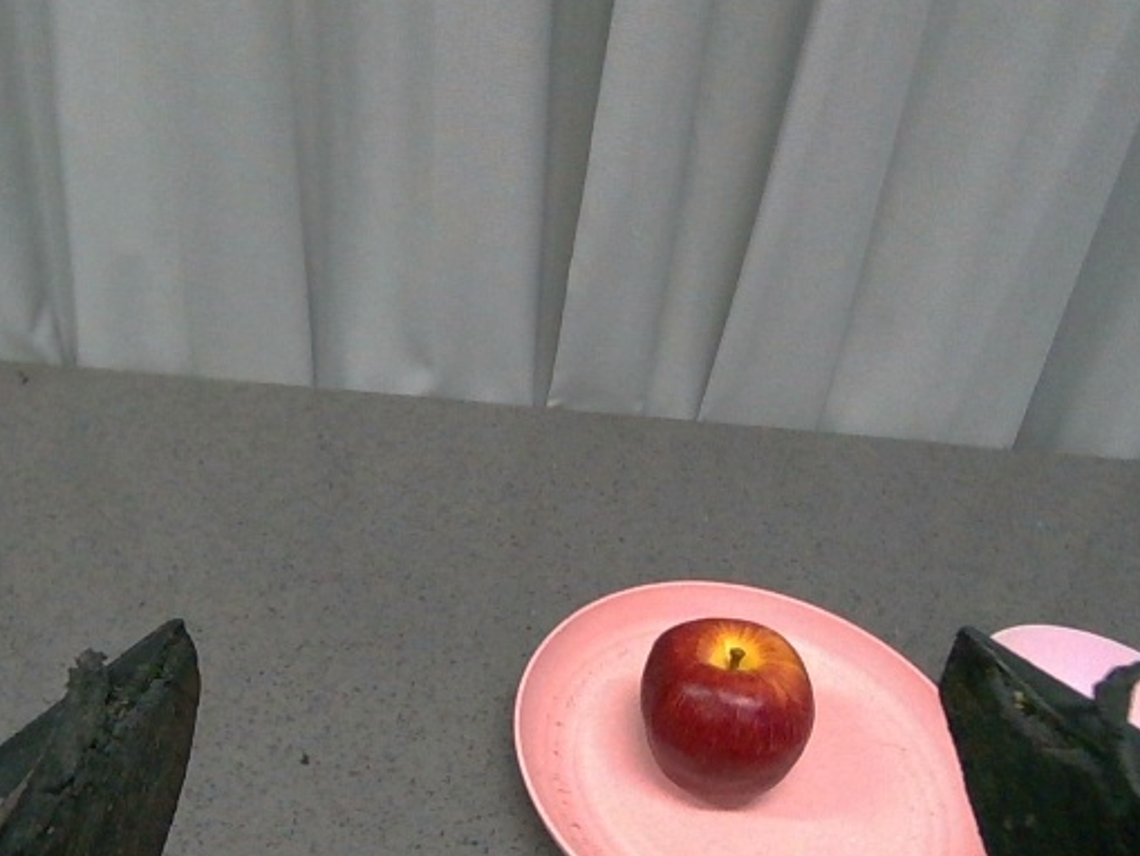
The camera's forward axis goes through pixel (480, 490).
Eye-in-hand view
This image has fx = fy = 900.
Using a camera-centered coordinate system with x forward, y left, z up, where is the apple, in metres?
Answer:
(0.385, -0.107, -0.090)
